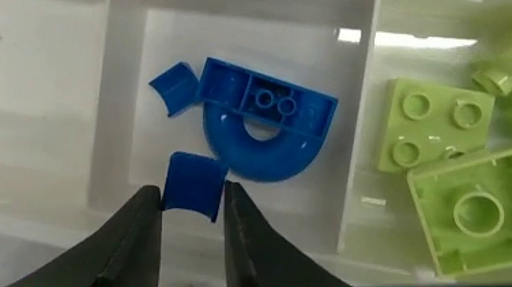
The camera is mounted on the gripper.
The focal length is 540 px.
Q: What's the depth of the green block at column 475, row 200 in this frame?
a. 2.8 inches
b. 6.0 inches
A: b
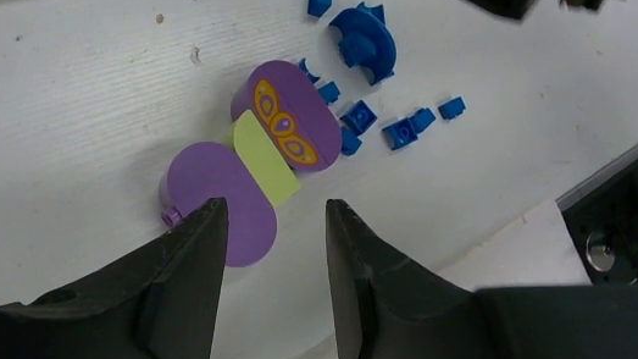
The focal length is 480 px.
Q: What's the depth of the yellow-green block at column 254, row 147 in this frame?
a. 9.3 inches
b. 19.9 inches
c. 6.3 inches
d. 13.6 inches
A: a
